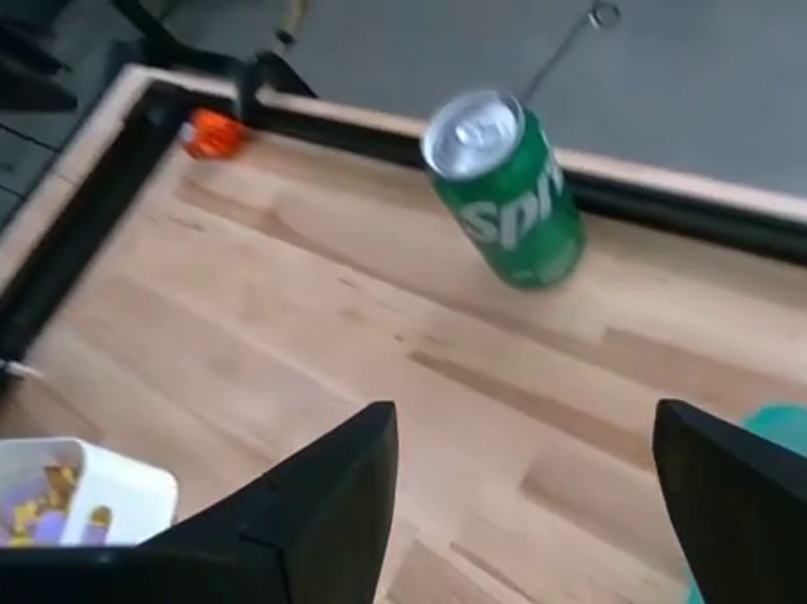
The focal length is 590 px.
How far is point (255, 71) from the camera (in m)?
0.562
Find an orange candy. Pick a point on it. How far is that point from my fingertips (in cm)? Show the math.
Where the fingertips would meet: pixel (535, 424), depth ≈ 10.9 cm
Orange candy: pixel (212, 134), depth ≈ 55.6 cm
Forward = object depth − fingertip depth = 55.6 − 10.9 = 44.7 cm
Right of the fingertips ≈ -26.6 cm
Down from the fingertips ≈ -20.1 cm
Total distance = √(forward² + right² + down²) = √(44.7² + (-26.6)² + (-20.1)²) = 55.8 cm
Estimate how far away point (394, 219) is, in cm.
46.2
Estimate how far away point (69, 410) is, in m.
0.516
